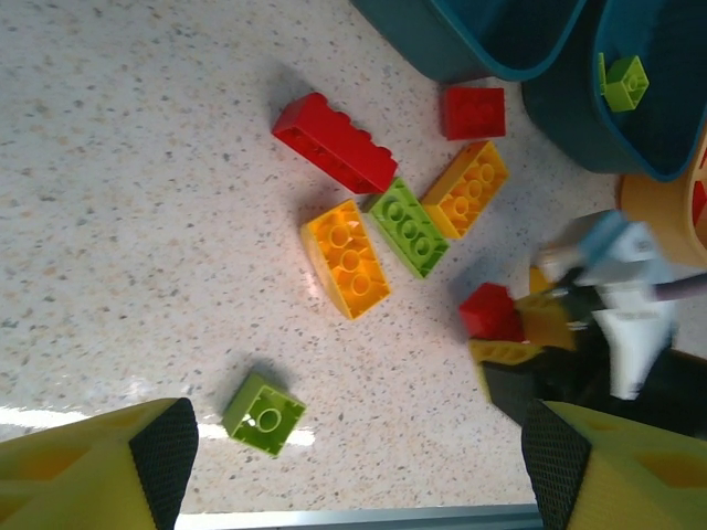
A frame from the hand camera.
If the red square were picked up and set down at the upturned green square brick located at (263,413), which way would it have moved across the image: left or right? Answer: left
What horizontal direction, left or right, takes the red square to the red oblong brick located at (335,141) in this picture? Answer: left
Which way in the image, up or down, should the robot move the upturned green square brick located at (263,413) to put it at the red square? Answer: up
To get to the red oblong brick located at (335,141), what vertical direction in the photo does the upturned green square brick located at (263,413) need to move in? Answer: up
After the gripper moves 20 cm in its pointing direction, are the fingertips beyond the point level with the upturned green square brick located at (263,413)? Answer yes or no. Answer: Yes.
Would the gripper's fingertips be short of the red square after a 10 cm push forward? Answer yes or no. Answer: Yes.
